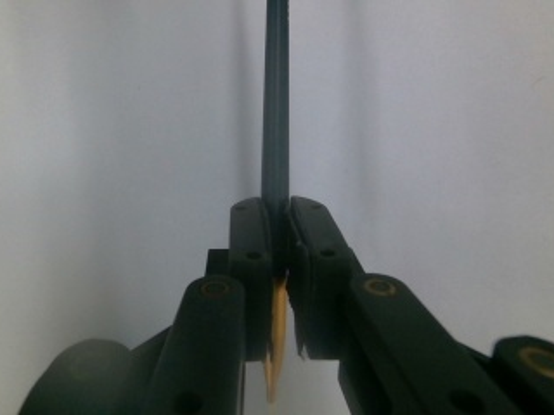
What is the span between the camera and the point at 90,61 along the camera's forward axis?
161 millimetres

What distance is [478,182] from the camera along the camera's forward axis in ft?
0.54

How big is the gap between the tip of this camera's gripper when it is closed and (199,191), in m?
0.06

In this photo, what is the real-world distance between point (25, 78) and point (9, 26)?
0.03m

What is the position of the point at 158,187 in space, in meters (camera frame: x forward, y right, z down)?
(0.161, -0.052, -0.009)

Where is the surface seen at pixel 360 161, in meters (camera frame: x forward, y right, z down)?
(0.164, 0.035, -0.020)

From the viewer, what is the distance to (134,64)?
0.16 m

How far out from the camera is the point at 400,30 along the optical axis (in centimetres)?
16.5

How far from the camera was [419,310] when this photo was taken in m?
0.07

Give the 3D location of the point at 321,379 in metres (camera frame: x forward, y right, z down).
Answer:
(0.161, 0.018, 0.073)

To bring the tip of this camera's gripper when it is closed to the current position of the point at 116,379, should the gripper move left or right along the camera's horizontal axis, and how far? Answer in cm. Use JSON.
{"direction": "left", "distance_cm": 2.1}

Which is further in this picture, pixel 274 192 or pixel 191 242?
pixel 191 242

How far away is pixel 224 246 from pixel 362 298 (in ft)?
0.32

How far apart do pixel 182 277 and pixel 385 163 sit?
10.0 centimetres

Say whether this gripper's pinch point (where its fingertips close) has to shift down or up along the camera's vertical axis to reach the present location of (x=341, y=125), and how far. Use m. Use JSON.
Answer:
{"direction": "up", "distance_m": 0.043}

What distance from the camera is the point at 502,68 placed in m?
0.17

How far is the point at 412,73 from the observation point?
0.17 m

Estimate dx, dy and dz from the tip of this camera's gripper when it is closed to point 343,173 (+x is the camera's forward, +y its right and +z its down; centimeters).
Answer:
(5.1, 2.9, -2.3)

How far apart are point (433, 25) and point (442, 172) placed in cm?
6.3

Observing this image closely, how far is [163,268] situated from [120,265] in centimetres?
1.9

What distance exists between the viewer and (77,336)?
0.16m

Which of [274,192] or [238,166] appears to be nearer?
[274,192]

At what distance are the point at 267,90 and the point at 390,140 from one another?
0.09 meters

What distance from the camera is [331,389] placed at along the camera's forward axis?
0.16 m

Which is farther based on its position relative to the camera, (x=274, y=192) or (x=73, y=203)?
(x=73, y=203)
